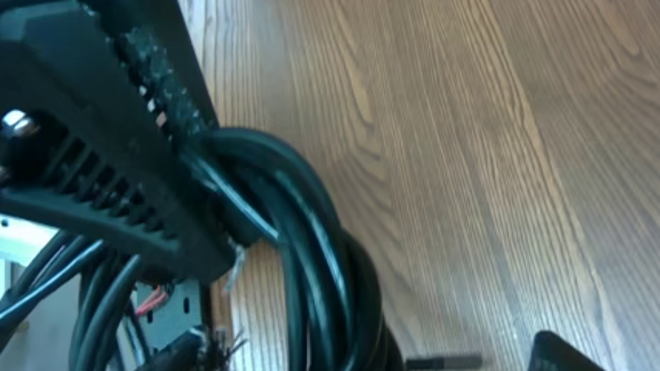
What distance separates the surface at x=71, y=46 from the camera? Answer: Approx. 4.5 inches.
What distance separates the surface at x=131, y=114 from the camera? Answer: Approx. 4.9 inches.
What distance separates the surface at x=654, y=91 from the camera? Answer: Approx. 17.9 inches.
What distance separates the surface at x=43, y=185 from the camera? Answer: Approx. 5.5 inches.
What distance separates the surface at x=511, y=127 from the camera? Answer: Approx. 19.3 inches.
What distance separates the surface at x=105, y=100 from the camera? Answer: Approx. 4.7 inches.
